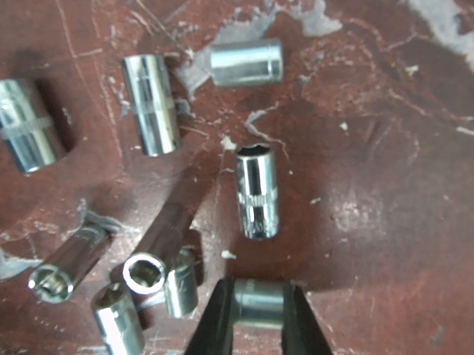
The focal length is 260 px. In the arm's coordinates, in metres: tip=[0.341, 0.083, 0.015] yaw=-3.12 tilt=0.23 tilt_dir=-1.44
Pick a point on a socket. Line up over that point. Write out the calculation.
Socket: at (260, 303)
Where the gripper would land: (257, 291)
Error right in the picture ~ 0.001 m
Error up in the picture ~ 0.000 m
Picture right, in the arm's axes = (cos(yaw), sin(yaw)) = (cos(-3.12), sin(-3.12)) = (-1.000, -0.022)
Picture up, in the arm's axes = (-sin(yaw), cos(yaw)) = (0.022, -1.000)
Move = error right * picture right + error up * picture up = 0.001 * (-1.000, -0.022) + 0.000 * (0.022, -1.000) = (-0.001, 0.000) m
Goal = tip + move = (0.341, 0.083) + (-0.001, 0.000) = (0.340, 0.083) m
Length of the move = sqrt((-0.001)**2 + 0.000**2) = 0.001 m
Lined up to begin with (within 0.02 m)? 0.001 < 0.02, so yes
